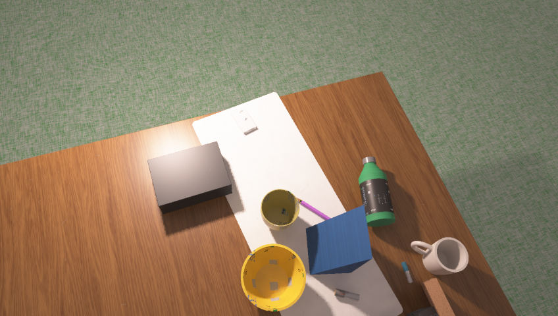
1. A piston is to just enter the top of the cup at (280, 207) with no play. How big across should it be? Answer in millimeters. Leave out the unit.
76
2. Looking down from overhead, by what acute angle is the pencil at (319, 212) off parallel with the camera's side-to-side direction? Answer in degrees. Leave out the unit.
33
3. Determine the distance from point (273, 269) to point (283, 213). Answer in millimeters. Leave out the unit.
124
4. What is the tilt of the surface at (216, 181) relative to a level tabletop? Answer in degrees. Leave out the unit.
0
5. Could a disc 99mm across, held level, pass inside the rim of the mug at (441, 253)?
no
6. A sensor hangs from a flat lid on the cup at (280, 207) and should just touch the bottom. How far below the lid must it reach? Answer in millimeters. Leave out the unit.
72
